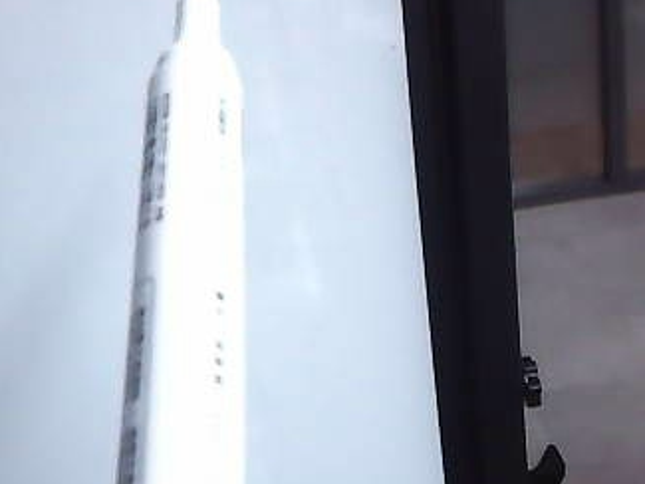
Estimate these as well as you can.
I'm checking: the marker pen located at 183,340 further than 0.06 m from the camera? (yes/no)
Yes
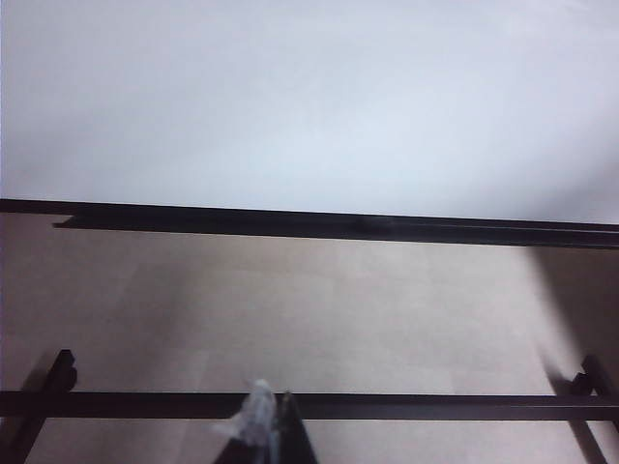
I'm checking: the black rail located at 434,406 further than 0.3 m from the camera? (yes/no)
Yes
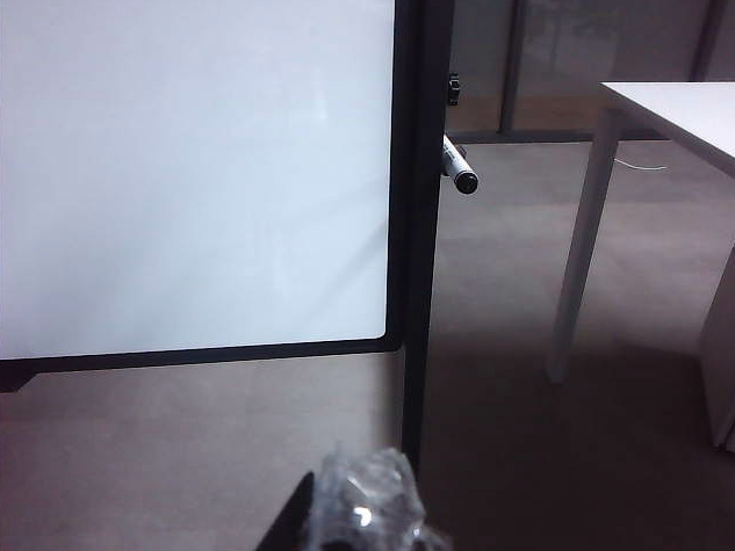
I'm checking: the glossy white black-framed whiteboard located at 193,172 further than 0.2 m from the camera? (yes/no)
Yes
